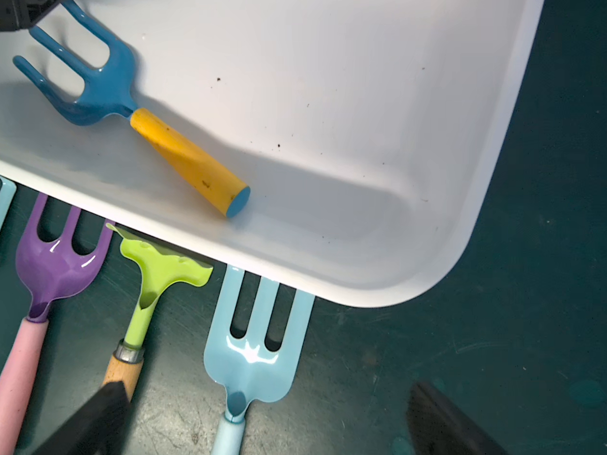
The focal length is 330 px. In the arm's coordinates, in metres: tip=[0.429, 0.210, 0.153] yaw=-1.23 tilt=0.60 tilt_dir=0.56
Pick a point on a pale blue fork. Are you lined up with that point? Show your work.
Pale blue fork: at (249, 349)
Where the gripper would land, going straight down: (288, 329)
Offset right in the picture ≈ -0.028 m
Offset up in the picture ≈ -0.013 m
Picture right, in the arm's axes = (cos(yaw), sin(yaw)) = (cos(-1.23), sin(-1.23)) = (0.334, -0.942)
Picture up, in the arm's axes = (-sin(yaw), cos(yaw)) = (0.942, 0.334)
Move = offset right * picture right + offset up * picture up = -0.028 * (0.334, -0.942) + (-0.013) * (0.942, 0.334) = (-0.022, 0.022) m
New position = tip + move = (0.429, 0.210) + (-0.022, 0.022) = (0.407, 0.232) m
Distance to move = sqrt((-0.022)^2 + 0.022^2) = 0.031 m
Lined up (within 0.02 m)? 0.031 >= 0.02, so no
